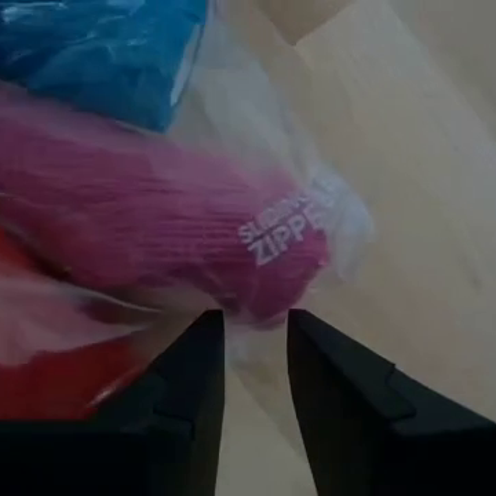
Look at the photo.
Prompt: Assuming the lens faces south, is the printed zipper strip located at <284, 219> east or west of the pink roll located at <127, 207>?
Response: West.

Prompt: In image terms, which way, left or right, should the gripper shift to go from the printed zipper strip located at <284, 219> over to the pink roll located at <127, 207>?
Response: Left.

